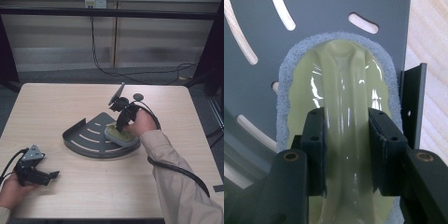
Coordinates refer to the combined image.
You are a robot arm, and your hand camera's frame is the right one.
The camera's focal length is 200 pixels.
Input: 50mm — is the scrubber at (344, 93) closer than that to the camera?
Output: Nope
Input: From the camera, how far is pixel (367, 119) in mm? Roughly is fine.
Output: 91mm
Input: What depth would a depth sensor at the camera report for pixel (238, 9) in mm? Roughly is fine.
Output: 156mm
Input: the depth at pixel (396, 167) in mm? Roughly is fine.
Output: 78mm
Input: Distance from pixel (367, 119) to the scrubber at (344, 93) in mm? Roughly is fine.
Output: 15mm
